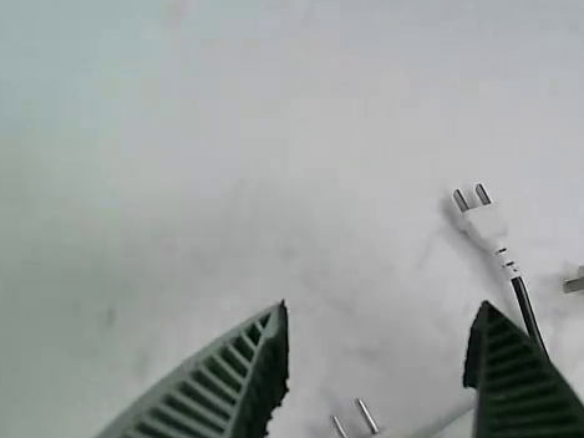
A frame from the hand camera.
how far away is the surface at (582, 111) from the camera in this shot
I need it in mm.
272
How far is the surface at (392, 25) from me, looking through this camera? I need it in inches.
11.1
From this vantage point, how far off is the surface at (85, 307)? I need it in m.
0.231
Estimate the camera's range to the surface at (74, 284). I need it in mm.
234
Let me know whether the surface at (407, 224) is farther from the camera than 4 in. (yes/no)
Yes
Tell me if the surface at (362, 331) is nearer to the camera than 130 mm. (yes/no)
No
